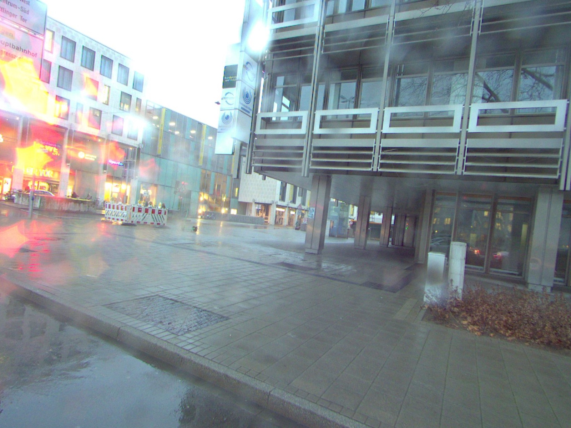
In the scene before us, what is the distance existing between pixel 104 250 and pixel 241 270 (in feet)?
13.0

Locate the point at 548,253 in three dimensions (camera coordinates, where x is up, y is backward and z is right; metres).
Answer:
(-1.16, -10.90, 7.93)

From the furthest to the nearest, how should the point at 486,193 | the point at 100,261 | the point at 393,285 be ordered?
the point at 486,193 > the point at 393,285 > the point at 100,261

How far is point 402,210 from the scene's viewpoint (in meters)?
29.5

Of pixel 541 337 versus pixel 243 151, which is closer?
pixel 541 337

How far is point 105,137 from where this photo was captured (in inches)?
1892

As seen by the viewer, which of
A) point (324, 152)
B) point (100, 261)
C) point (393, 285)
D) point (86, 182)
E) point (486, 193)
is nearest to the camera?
point (100, 261)

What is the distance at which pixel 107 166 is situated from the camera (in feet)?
158

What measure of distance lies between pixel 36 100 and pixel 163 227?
10.7m

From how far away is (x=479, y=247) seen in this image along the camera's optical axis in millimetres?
14189

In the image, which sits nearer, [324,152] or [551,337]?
[551,337]

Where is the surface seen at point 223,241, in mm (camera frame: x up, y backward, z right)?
(-1149, -14838, -2653)

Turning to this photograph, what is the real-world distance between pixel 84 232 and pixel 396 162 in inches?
448

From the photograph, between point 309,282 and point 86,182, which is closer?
point 309,282

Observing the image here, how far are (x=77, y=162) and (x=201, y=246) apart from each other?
4471 centimetres

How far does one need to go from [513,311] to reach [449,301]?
60.8 inches

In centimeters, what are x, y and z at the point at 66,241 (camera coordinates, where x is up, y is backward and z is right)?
(-79, -1018, -648)

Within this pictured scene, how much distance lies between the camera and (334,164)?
13595 millimetres

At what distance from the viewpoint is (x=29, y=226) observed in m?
12.8

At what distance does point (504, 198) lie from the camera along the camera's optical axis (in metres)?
13.9

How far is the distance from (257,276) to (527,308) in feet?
16.7

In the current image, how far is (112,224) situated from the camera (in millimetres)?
19198

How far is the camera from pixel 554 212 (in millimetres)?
10876
